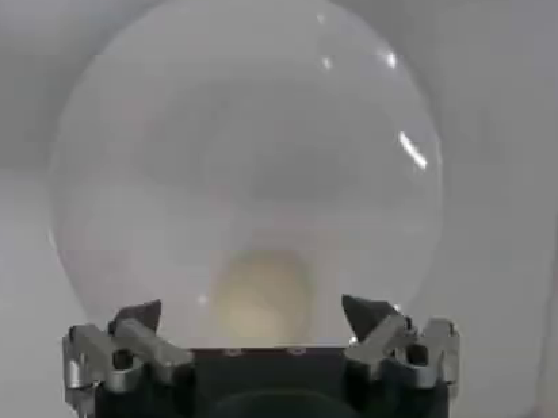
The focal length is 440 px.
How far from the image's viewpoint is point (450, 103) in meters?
0.406

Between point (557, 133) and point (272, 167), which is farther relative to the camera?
point (557, 133)

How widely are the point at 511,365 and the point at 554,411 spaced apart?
0.215 feet

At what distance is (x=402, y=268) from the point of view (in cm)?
39.6

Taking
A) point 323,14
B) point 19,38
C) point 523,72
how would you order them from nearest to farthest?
point 19,38 < point 323,14 < point 523,72

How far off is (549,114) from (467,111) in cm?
9.1

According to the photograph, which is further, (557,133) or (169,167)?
(557,133)

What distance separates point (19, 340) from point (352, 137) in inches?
11.98

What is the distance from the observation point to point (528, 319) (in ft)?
1.525

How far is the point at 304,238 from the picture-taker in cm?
37.1

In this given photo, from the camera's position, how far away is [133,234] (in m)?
0.323

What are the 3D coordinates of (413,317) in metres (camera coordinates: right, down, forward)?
(0.121, 0.099, 0.418)

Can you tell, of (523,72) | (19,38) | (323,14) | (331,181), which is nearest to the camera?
(19,38)

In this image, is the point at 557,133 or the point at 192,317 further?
the point at 557,133

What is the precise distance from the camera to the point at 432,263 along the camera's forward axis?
0.419 metres

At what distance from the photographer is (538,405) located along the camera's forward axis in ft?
1.586

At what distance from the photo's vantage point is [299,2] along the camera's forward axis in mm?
330

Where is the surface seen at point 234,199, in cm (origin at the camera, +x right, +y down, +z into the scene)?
(-3.6, -0.7, 34.9)

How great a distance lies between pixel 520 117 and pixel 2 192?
1.475 ft

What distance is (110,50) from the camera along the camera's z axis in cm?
29.3

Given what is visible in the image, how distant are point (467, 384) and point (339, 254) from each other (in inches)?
7.87

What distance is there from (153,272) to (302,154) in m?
0.151

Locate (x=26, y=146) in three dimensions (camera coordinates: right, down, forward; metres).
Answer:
(-0.182, -0.045, 0.299)
